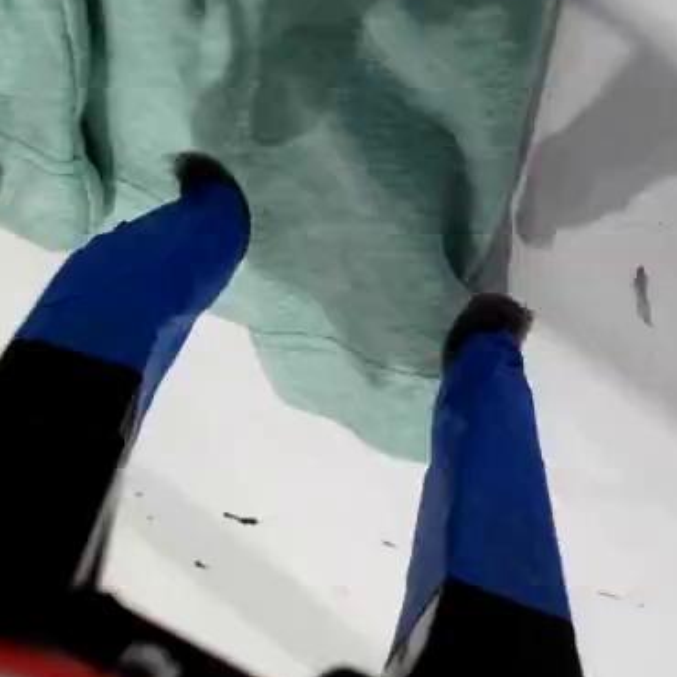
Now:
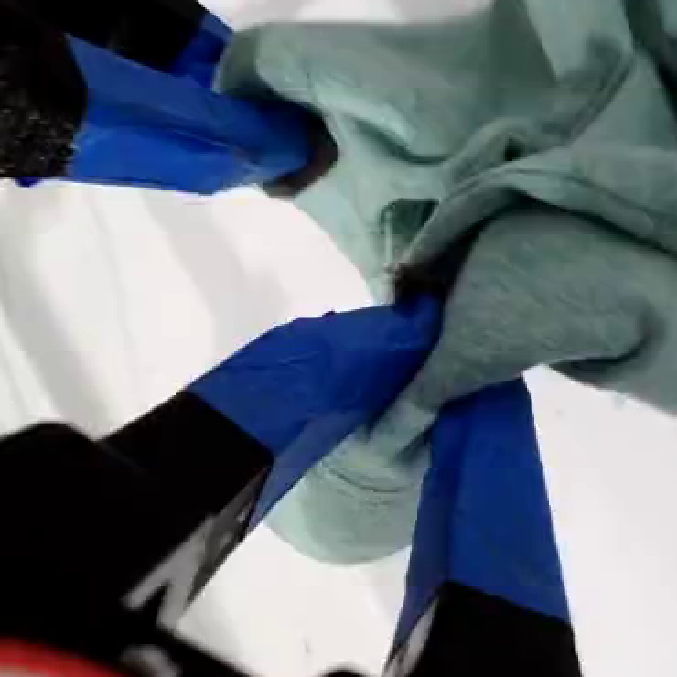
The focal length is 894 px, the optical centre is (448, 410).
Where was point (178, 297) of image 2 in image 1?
out of view
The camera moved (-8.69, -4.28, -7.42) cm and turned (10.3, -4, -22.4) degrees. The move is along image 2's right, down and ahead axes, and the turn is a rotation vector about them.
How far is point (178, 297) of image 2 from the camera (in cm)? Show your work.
Match in image 1: out of view, so can't triangulate
Depth by eye: about 44.7 cm
